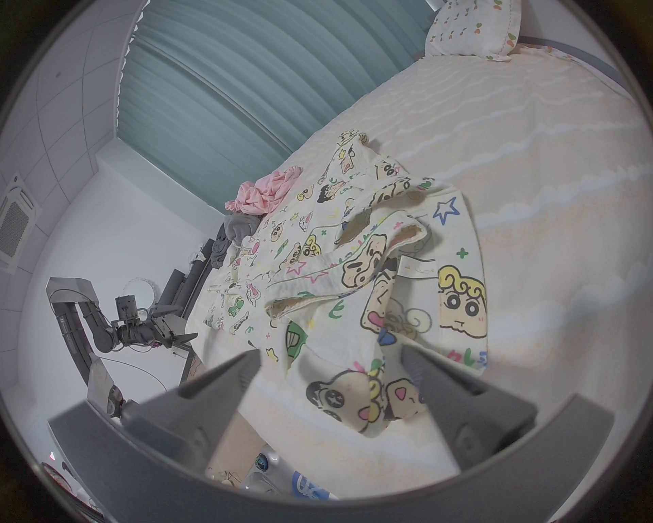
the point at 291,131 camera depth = 137 cm.
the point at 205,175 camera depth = 186 cm.
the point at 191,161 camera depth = 167 cm.
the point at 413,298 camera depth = 11 cm.
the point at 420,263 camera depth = 12 cm.
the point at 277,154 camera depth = 159 cm.
